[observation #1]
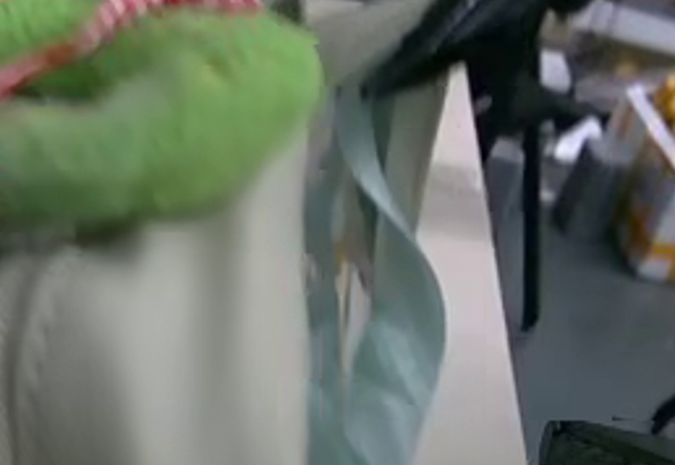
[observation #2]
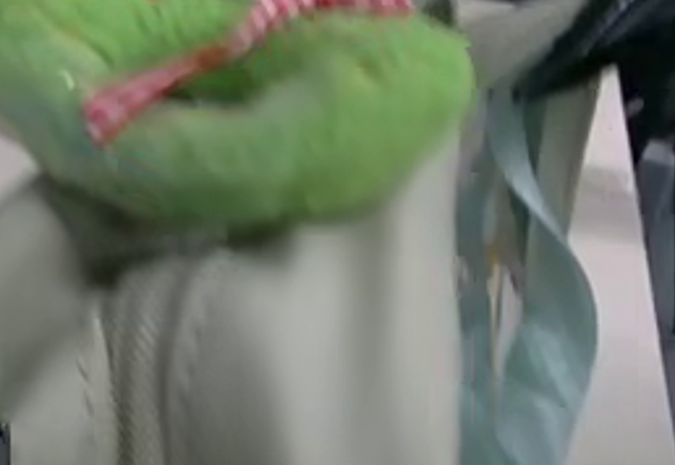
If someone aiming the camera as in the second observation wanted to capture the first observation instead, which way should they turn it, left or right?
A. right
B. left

A

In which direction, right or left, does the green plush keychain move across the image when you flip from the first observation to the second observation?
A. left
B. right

B

